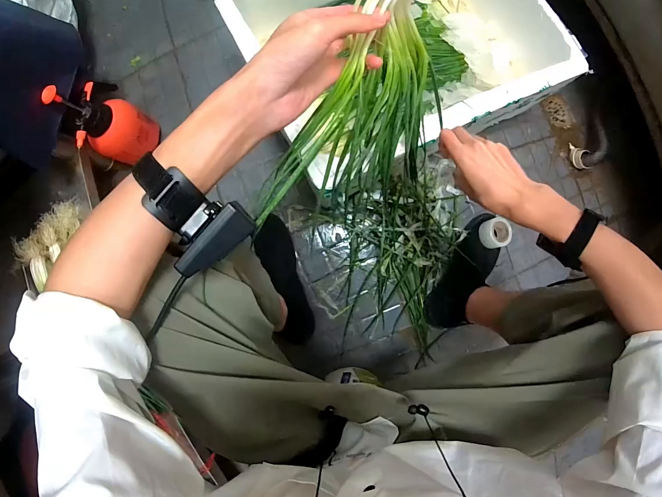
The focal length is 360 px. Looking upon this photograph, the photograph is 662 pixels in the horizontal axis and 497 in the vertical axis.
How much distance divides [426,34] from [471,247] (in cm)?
50.4

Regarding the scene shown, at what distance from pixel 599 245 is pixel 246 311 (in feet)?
1.301

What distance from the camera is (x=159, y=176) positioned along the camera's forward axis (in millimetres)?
222

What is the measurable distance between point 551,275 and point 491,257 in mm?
177

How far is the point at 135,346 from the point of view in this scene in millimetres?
242

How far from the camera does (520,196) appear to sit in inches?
13.85

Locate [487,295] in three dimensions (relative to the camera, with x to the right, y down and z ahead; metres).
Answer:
(0.281, 0.083, 0.591)

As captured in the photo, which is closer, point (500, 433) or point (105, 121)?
point (500, 433)

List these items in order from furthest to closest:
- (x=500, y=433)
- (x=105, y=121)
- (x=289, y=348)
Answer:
(x=289, y=348) > (x=105, y=121) > (x=500, y=433)

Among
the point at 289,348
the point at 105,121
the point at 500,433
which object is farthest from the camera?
the point at 289,348

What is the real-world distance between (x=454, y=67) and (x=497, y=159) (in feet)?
1.424

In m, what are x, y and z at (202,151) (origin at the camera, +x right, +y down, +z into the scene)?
(-0.090, -0.068, 0.230)

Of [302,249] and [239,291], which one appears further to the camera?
[302,249]

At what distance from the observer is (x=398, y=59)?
304 mm

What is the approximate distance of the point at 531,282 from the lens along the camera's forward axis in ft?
2.694

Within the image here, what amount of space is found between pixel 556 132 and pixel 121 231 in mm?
1040

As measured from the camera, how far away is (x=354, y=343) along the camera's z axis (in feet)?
2.660

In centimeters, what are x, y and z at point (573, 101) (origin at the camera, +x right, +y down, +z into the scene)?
(72.6, -44.7, 81.2)

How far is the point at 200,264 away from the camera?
26.9 centimetres

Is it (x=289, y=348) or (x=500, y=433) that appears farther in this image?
(x=289, y=348)

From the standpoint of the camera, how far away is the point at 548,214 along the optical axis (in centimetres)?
32.2

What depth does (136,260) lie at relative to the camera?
224mm

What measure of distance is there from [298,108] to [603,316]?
0.368 meters
